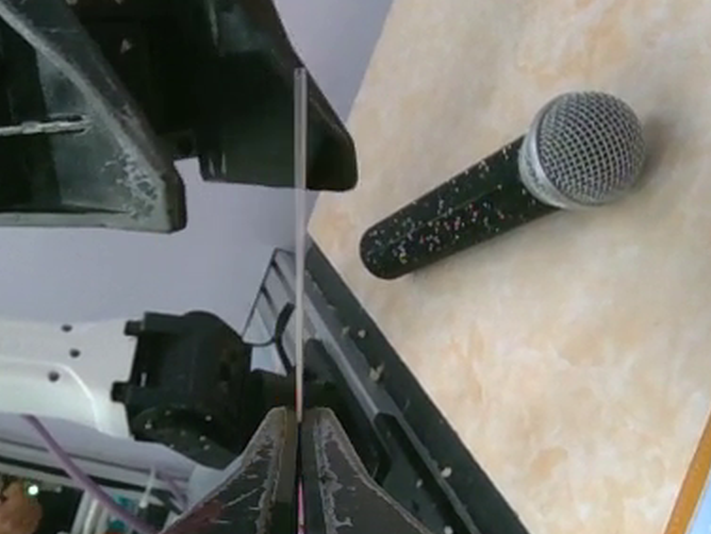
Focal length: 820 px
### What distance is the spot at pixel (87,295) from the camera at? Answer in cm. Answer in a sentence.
The picture puts the spot at pixel (87,295) at a depth of 81.1 cm.

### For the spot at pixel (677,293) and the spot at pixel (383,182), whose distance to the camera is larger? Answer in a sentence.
Between the spot at pixel (383,182) and the spot at pixel (677,293), the one that lies farther from the camera is the spot at pixel (383,182).

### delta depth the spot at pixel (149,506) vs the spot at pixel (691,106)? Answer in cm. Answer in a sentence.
The extra depth of the spot at pixel (149,506) over the spot at pixel (691,106) is 55.2 cm.

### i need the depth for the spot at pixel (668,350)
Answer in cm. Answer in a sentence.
The spot at pixel (668,350) appears at a camera distance of 31.6 cm.

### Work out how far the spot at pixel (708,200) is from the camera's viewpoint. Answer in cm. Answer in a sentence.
The camera sees the spot at pixel (708,200) at a depth of 32.1 cm.

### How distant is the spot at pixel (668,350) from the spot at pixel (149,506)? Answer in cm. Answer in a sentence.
The real-world distance between the spot at pixel (149,506) and the spot at pixel (668,350) is approximately 72.1 cm.

